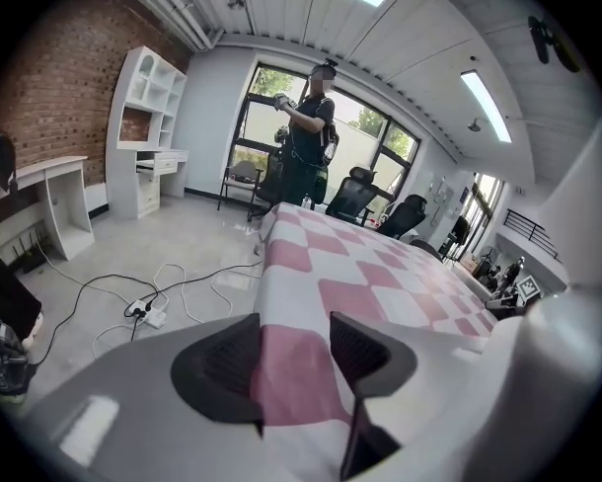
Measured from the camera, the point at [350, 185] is 1.67 metres away.
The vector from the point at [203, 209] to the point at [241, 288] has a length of 1.53 metres.
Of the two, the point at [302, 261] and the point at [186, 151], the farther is the point at [186, 151].
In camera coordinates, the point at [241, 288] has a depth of 1.04 metres.
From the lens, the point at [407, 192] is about 2.80 metres away.
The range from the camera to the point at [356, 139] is 2.50 metres.
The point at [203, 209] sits 1.91 metres from the camera.
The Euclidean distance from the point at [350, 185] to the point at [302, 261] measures 1.74 metres.
